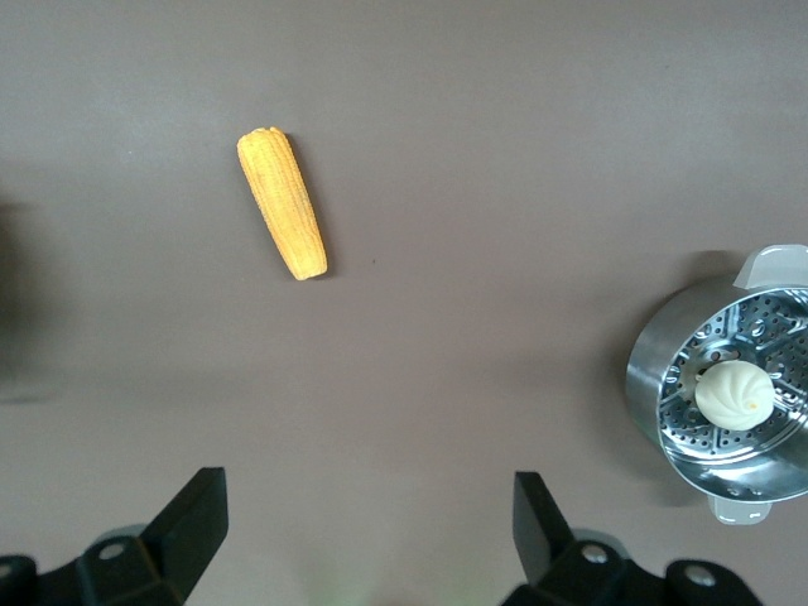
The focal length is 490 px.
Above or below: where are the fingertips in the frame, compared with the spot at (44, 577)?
Above.
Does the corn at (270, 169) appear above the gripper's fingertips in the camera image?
Yes.
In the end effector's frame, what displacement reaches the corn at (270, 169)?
118 mm to the left, 154 mm up and 330 mm forward.
